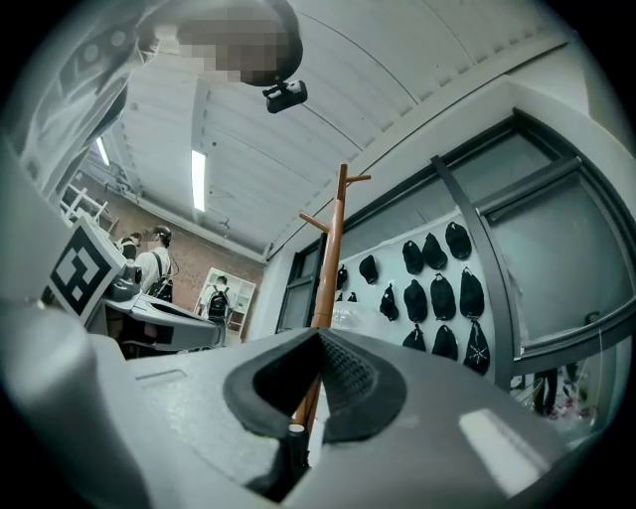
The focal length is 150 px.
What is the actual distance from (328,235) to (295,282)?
2.150 meters

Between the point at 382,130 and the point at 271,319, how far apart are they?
292.1cm

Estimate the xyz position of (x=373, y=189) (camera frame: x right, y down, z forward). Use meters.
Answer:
(0.577, -0.678, 1.447)

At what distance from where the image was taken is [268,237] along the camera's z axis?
318.4cm

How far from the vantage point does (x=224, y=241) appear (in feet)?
9.903

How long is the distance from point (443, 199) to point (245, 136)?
2.078 m

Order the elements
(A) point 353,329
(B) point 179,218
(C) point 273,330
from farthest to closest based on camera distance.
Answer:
(B) point 179,218 → (C) point 273,330 → (A) point 353,329

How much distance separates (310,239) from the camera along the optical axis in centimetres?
254.5

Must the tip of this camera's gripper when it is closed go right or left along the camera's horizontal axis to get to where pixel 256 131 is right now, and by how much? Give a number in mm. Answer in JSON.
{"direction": "left", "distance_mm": 662}

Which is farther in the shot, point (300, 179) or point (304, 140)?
point (300, 179)

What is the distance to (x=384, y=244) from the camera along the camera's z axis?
4.234 feet

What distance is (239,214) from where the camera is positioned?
8.609 ft

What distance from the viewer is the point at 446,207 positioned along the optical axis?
91.9 centimetres

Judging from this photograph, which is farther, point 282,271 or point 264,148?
point 282,271

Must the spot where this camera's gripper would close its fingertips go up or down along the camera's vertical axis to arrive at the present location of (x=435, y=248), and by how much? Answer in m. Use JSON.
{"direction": "up", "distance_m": 0.092}

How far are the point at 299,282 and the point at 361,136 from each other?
80.29 inches

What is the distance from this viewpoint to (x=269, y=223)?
9.010 feet

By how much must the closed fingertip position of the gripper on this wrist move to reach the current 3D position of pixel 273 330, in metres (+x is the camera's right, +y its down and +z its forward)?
(-0.724, 1.214, 2.169)

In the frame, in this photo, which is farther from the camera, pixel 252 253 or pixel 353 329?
pixel 252 253

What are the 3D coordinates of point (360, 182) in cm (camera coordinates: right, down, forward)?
(43.2, -73.5, 142.2)

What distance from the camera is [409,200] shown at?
50.19 inches

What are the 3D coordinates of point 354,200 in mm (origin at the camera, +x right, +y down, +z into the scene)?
(414, -614, 1632)

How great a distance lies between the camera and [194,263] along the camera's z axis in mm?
2752

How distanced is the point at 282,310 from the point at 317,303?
241.7 cm

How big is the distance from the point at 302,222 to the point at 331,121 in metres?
1.437

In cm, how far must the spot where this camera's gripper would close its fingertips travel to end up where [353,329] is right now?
41.8

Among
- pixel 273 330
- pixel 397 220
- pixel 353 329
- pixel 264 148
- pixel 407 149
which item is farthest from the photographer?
pixel 273 330
